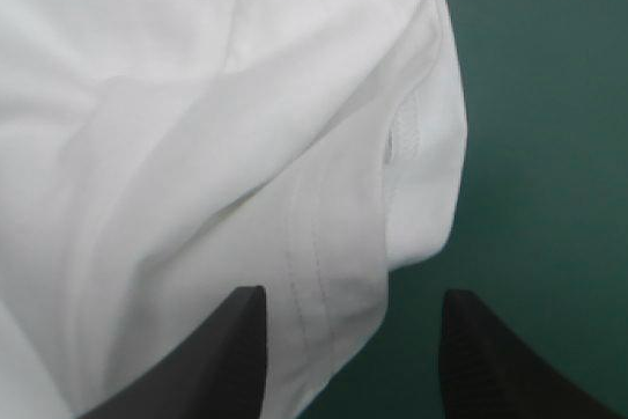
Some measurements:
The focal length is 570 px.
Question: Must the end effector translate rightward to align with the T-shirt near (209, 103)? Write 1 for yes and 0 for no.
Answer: 0

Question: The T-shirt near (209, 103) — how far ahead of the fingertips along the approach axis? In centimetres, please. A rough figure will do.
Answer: Approx. 6 cm.

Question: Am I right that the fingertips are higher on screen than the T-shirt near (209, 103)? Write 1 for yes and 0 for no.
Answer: 0.

